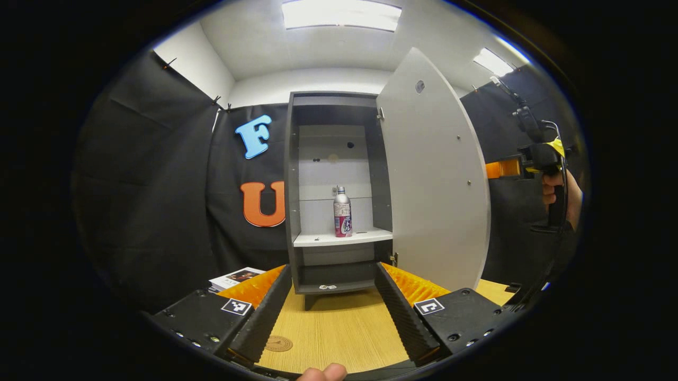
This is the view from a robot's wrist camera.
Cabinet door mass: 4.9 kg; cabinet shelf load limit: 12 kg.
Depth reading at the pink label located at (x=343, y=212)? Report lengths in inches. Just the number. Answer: 22.0
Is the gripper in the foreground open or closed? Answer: Open.
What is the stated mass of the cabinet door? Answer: 4.9 kg.
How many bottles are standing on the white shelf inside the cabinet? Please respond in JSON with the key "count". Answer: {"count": 1}
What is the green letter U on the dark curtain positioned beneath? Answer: The U is orange, and it is beneath the letter F.
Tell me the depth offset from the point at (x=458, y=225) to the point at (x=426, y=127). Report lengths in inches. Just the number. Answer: 3.2
